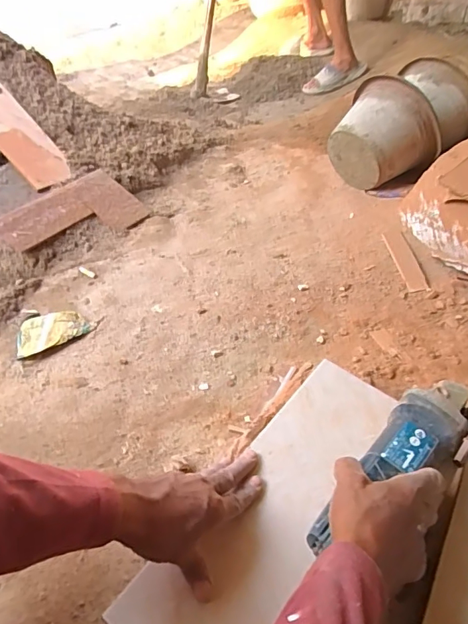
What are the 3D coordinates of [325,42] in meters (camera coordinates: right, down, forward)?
(0.494, -1.465, 2.499)

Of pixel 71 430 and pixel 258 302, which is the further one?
pixel 258 302

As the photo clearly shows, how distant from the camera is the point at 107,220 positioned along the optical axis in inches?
40.33

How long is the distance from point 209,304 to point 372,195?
553mm

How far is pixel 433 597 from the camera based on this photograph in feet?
1.517

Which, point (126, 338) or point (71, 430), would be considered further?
point (126, 338)

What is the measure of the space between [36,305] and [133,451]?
37.8cm

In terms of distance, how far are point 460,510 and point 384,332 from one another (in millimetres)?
341

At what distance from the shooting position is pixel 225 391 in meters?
0.708

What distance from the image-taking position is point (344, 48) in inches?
88.29

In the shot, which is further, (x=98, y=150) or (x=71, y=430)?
(x=98, y=150)

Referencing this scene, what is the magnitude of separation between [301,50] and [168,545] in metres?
2.776

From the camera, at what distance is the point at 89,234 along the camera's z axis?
0.988 metres

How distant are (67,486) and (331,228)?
837 mm

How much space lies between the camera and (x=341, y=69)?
229.8cm

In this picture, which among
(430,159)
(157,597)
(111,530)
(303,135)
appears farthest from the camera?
(303,135)

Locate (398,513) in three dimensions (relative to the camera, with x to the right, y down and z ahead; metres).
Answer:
(0.137, 0.169, 0.385)

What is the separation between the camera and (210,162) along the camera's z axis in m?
1.311

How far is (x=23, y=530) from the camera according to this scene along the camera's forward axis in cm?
30.4

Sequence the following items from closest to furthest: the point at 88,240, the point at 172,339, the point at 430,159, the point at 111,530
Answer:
1. the point at 111,530
2. the point at 172,339
3. the point at 88,240
4. the point at 430,159

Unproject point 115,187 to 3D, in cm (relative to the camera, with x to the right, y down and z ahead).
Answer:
(-28.0, -29.4, 108.5)

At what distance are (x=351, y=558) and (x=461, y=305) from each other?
63.9 cm

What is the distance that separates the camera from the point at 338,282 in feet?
2.917
